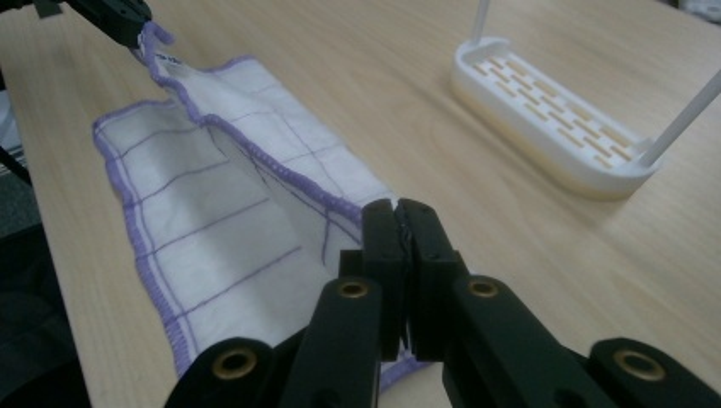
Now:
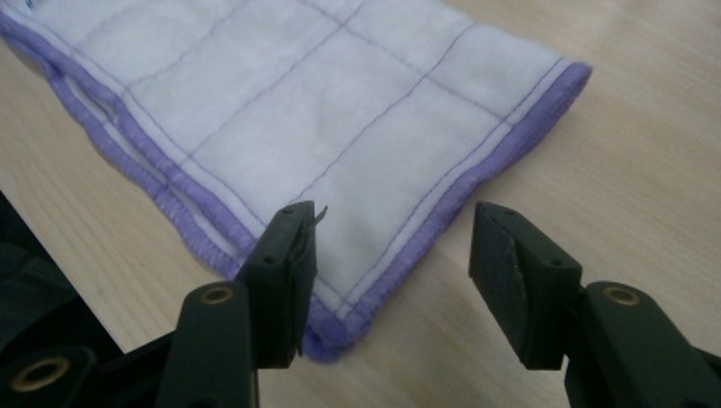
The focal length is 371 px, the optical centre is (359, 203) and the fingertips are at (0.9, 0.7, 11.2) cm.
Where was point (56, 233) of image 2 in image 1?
[87, 334]
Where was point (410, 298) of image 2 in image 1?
out of view
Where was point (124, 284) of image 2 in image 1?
[122, 391]
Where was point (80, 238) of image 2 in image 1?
[102, 343]
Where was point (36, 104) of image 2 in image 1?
[108, 224]
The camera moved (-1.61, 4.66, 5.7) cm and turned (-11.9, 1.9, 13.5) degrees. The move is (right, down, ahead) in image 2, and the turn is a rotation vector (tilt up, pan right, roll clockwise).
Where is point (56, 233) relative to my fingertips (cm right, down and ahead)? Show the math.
In image 1: (87, 334)
Lens distortion: small
With the camera's turn undone = (87, 334) rotated by (11.9, -1.9, -13.5) degrees = (115, 312)
Parallax in y = 312 − 233 = 79 px
Pixels from centre = 312 − 203 = 109 px
Depth = (focal length × move down − pixels from centre × move ahead) ÷ parallax = (371 × 4.66 − 109 × 5.7) ÷ 79 = (1728.86 − 621.3) ÷ 79 = 1107.56 ÷ 79 = 14.0 cm
Right of the camera = (x − centre x) × depth ÷ focal length = (56 − 359) × 14.0 ÷ 371 = -11.4 cm
Down from the camera = (y − centre y) × depth ÷ focal length = (233 − 203) × 14.0 ÷ 371 = 1.1 cm
Offset = (right, down, depth) − fingertips = (-11.4, 1.1, 14.0) − (0.9, 0.7, 11.2) = (-12.3, 0.4, 2.8) cm
Between the fingers? no
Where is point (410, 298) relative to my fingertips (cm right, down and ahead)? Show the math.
In image 1: out of view, so can't triangulate
Depth ≈ 11.8 cm
Right of the camera = (x − centre x) × depth ÷ focal length = (410 − 359) × 11.8 ÷ 371 = 1.6 cm
Down from the camera = (y − centre y) × depth ÷ focal length = (298 − 203) × 11.8 ÷ 371 = 3.0 cm
Offset = (right, down, depth) − fingertips = (1.6, 3.0, 11.8) − (0.9, 0.7, 11.2) = (0.7, 2.3, 0.6) cm
Between the fingers? no
